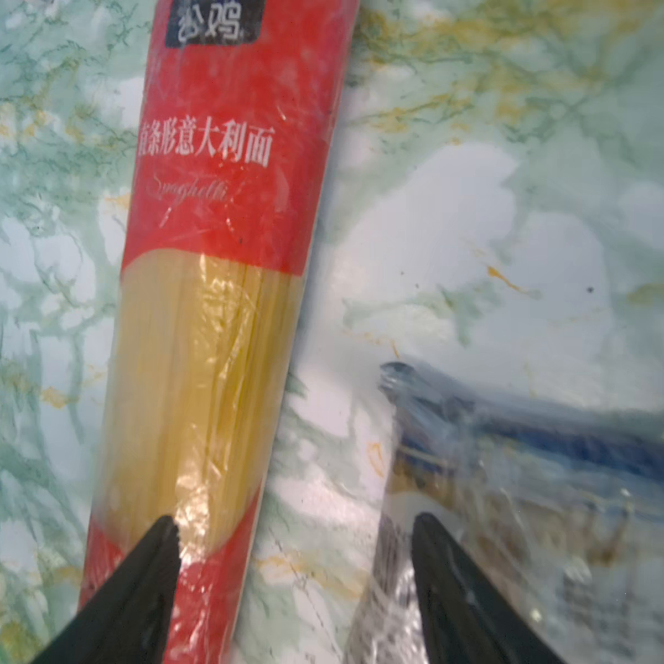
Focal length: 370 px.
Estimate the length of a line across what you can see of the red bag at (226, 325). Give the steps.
Actual span ~ 7.2 cm
Endpoints: (120, 305), (293, 338)
Apparent span = sqrt((293 - 120)**2 + (338 - 305)**2) = 176 px
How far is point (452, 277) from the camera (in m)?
0.13
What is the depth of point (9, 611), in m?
0.25
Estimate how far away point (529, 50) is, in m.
0.11
